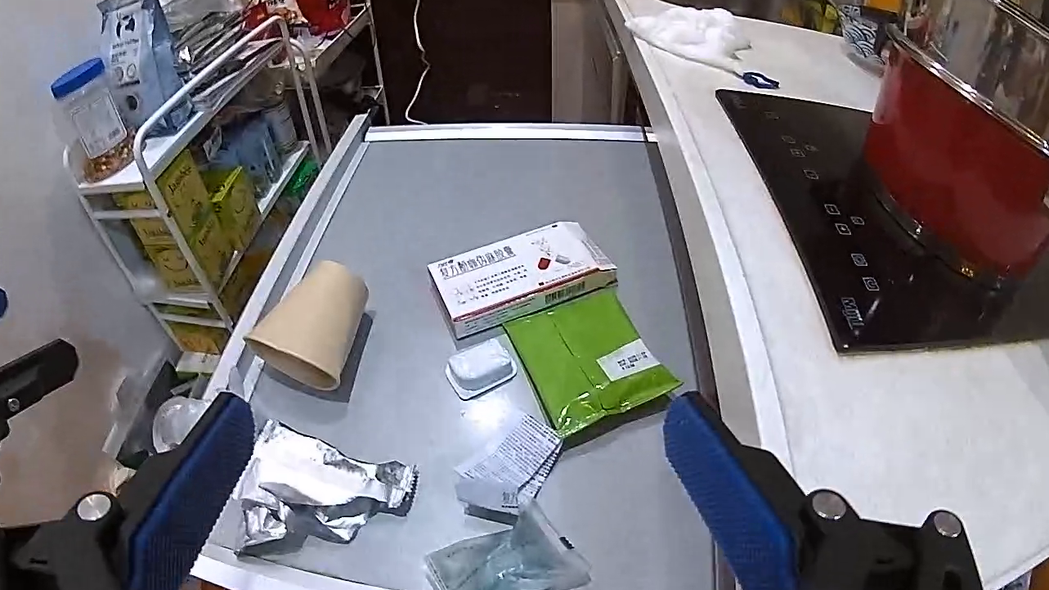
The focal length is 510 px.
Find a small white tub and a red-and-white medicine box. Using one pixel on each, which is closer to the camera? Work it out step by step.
Small white tub: pixel (479, 370), depth ~ 34.9 cm
Red-and-white medicine box: pixel (524, 275), depth ~ 40.1 cm
Depths: 34.9 < 40.1
Closer to the camera: small white tub
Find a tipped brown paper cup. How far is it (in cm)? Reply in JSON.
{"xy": [311, 326], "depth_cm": 34.9}
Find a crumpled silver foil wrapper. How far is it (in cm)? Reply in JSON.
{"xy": [316, 492], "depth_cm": 28.7}
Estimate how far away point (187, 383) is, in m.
0.824
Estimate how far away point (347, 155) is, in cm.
58.2
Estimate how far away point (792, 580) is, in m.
0.052
